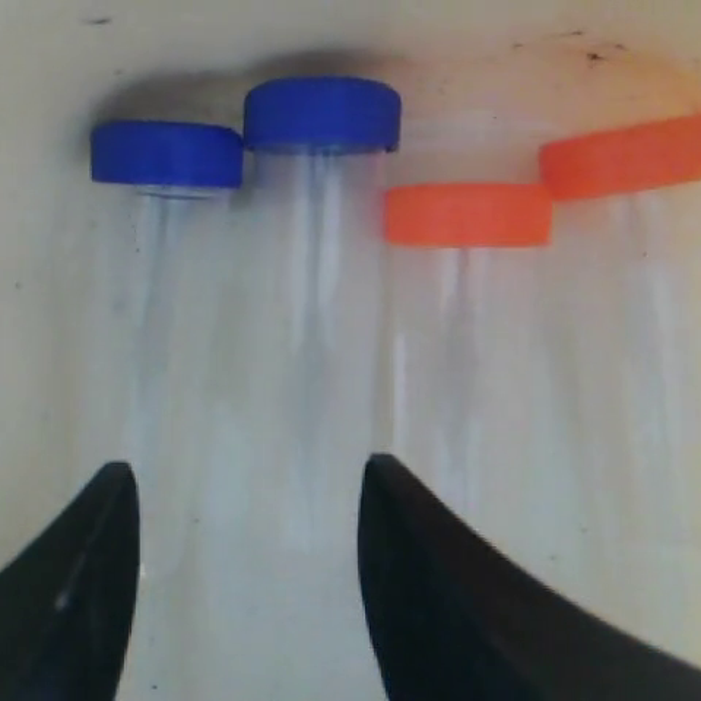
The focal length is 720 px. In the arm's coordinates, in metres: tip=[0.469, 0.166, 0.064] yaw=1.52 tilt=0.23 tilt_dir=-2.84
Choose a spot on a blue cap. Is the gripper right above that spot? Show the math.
Blue cap: at (165, 154)
Going straight down, the gripper lands at: (262, 411)
Offset right in the picture ≈ -0.020 m
Offset up in the picture ≈ 0.060 m
Picture right, in the arm's axes = (cos(yaw), sin(yaw)) = (cos(1.52), sin(1.52)) = (0.051, 0.999)
Picture up, in the arm's axes = (-sin(yaw), cos(yaw)) = (-0.999, 0.051)
Move = offset right · picture right + offset up · picture up = -0.020 · (0.051, 0.999) + 0.060 · (-0.999, 0.051) = (-0.061, -0.017) m
Target = tip + move = (0.469, 0.166) + (-0.061, -0.017) = (0.408, 0.149) m
Length of the move = √((-0.061)² + (-0.017)²) = 0.063 m
Lined up (within 0.02 m)? 0.063 ≥ 0.02, so no
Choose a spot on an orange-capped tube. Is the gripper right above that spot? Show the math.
Orange-capped tube: at (450, 215)
Going straight down, the gripper lands at: (262, 411)
Offset right in the picture ≈ 0.042 m
Offset up in the picture ≈ 0.050 m
Picture right, in the arm's axes = (cos(yaw), sin(yaw)) = (cos(1.52), sin(1.52)) = (0.051, 0.999)
Picture up, in the arm's axes = (-sin(yaw), cos(yaw)) = (-0.999, 0.051)
Move = offset right · picture right + offset up · picture up = 0.042 · (0.051, 0.999) + 0.050 · (-0.999, 0.051) = (-0.048, 0.045) m
Target = tip + move = (0.469, 0.166) + (-0.048, 0.045) = (0.421, 0.211) m
Length of the move = √((-0.048)² + 0.045²) = 0.066 m
Lined up (within 0.02 m)? 0.066 ≥ 0.02, so no
